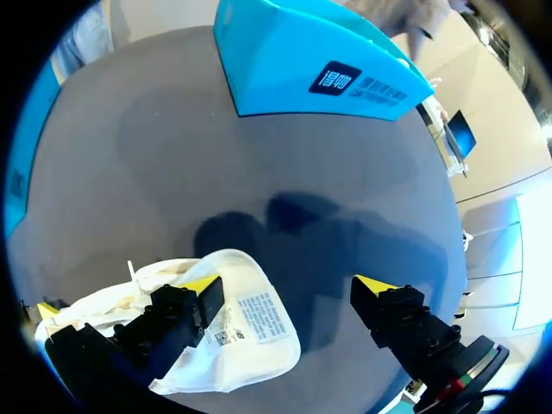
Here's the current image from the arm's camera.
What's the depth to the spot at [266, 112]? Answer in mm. around 201 mm
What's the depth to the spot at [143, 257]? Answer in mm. around 126 mm
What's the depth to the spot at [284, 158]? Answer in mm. around 202 mm
